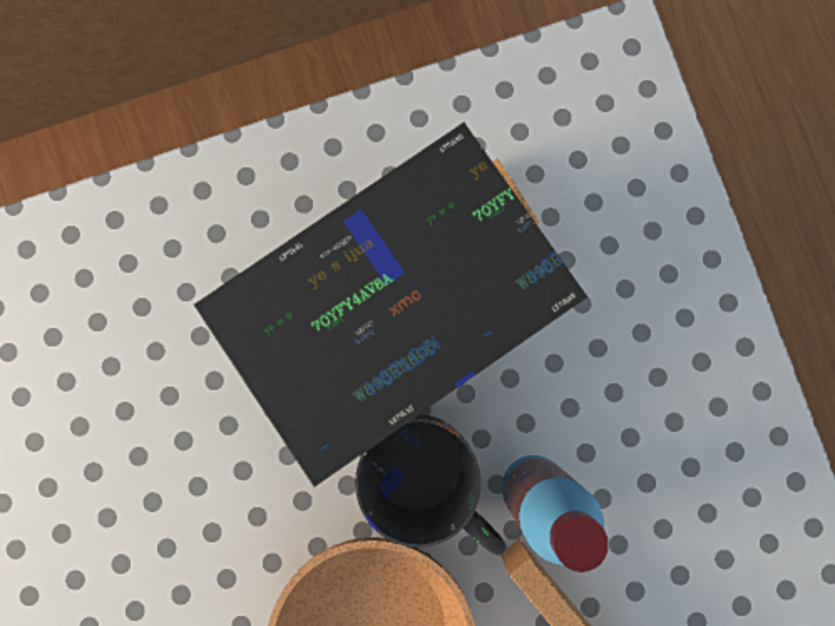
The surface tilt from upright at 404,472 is 90 deg.
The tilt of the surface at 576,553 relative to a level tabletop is 0 deg.
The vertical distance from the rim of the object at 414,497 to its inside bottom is 7.2 cm.
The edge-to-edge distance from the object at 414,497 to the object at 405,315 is 1.0 cm.
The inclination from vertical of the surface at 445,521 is 3 deg.
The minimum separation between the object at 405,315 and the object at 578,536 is 9.1 cm.
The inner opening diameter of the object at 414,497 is 7.8 cm.
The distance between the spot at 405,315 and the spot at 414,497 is 26.5 cm.
